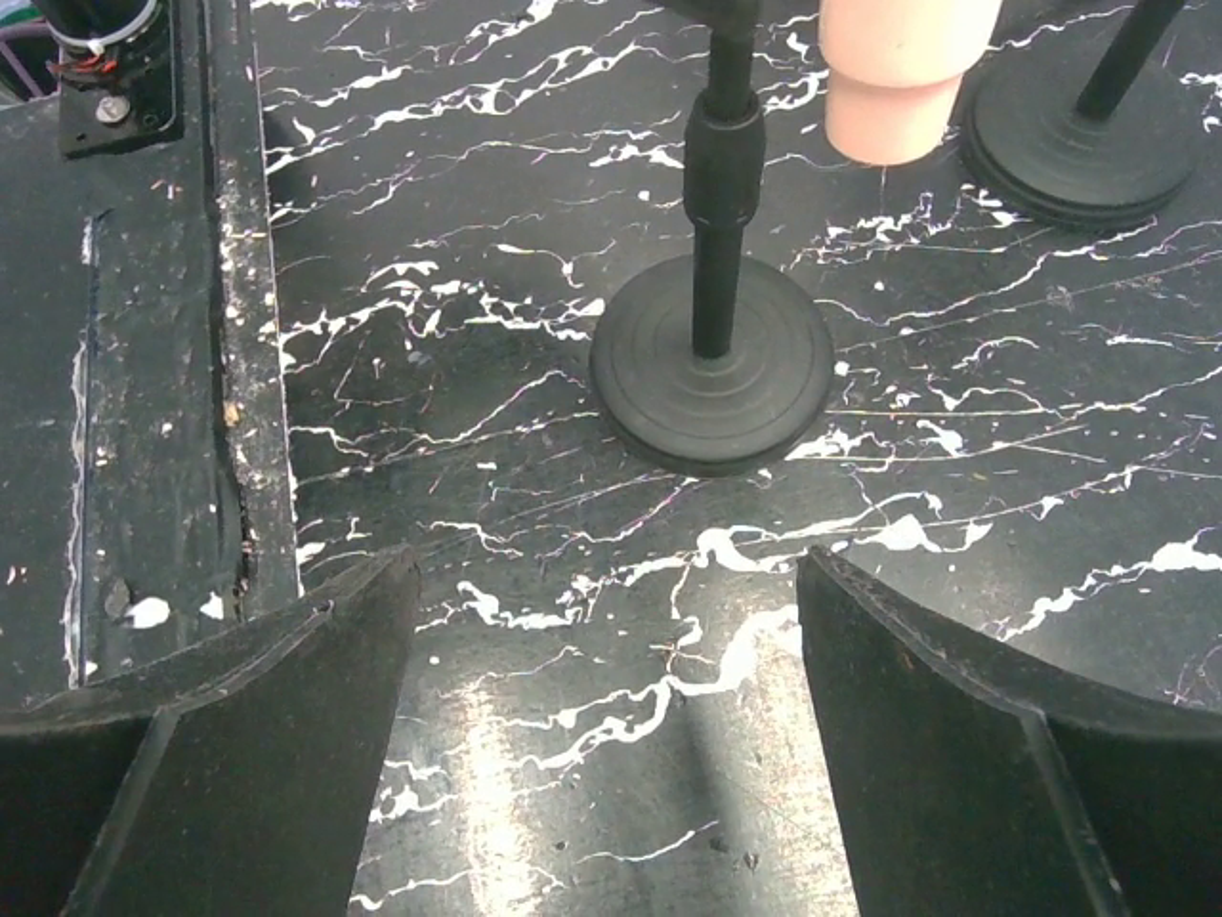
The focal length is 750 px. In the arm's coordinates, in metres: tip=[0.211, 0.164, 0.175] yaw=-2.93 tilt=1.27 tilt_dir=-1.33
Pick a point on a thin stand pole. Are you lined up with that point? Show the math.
Thin stand pole: pixel (1100, 86)
Spot straight below the gripper: (635, 677)
Error right in the image ≈ 0.219 m
Error up in the image ≈ 0.256 m
Image right, in the arm's axes = (cos(yaw), sin(yaw)) = (cos(-2.93), sin(-2.93)) = (-0.978, -0.210)
Image up, in the arm's axes = (-sin(yaw), cos(yaw)) = (0.210, -0.978)
Move = error right × image right + error up × image up = 0.219 × (-0.978, -0.210) + 0.256 × (0.210, -0.978) = (-0.160, -0.296) m
New position = tip + move = (0.211, 0.164) + (-0.160, -0.296) = (0.051, -0.132) m
Length of the move = √((-0.160)² + (-0.296)²) = 0.336 m
Lined up (within 0.02 m)? 0.336 ≥ 0.02, so no
